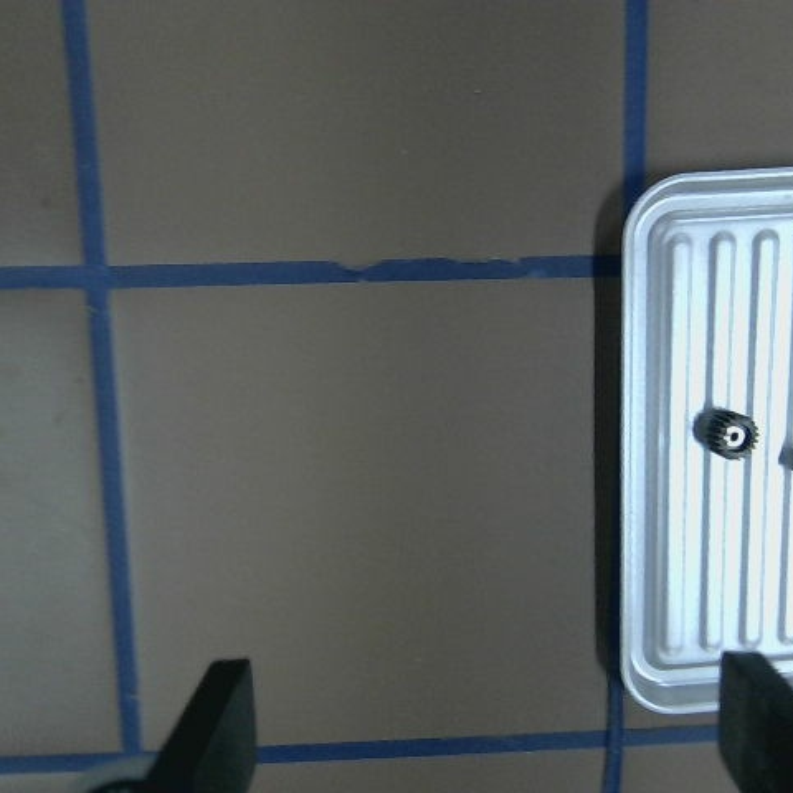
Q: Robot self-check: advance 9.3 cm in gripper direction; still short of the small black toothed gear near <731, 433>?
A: Yes.
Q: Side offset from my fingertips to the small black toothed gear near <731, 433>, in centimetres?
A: From here, 13.2 cm to the right.
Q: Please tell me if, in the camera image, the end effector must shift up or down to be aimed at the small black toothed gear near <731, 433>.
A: Needs to go up.
